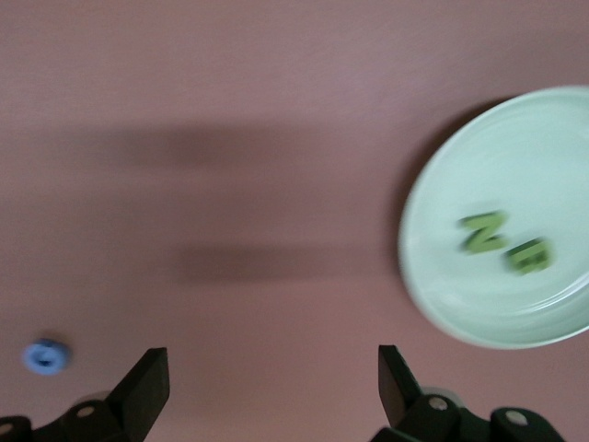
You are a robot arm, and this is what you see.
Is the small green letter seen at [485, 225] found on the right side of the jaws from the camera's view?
yes
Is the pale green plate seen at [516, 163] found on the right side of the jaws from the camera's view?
yes
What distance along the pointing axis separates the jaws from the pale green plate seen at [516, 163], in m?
That'd be 0.108 m.
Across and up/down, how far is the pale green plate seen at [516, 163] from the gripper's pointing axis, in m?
You'd move 0.175 m right and 0.091 m up.
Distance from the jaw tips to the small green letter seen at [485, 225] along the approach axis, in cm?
11.2 cm along the approach axis.
